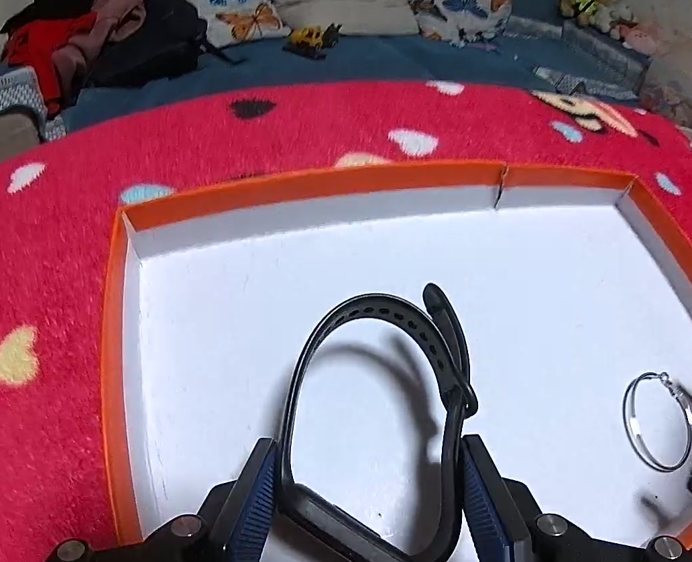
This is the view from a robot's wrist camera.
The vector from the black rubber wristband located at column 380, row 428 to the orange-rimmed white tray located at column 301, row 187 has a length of 10.3 cm.
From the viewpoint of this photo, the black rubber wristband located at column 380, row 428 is 13.5 cm away.
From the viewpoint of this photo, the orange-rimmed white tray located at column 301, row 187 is 17.4 cm away.
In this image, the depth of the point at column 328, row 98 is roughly 28.2 cm.
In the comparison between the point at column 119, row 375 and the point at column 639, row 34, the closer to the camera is the point at column 119, row 375.
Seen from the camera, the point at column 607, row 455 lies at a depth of 13.3 cm.
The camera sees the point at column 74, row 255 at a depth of 17.5 cm.
